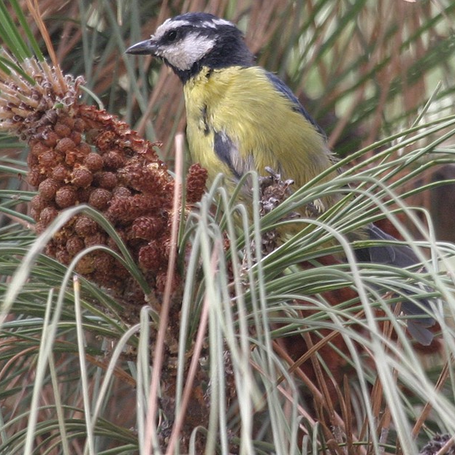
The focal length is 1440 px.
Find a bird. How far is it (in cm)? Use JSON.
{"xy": [257, 125], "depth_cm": 37.2}
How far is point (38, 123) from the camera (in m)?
0.256
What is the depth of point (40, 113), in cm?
25.6
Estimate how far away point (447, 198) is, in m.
0.396
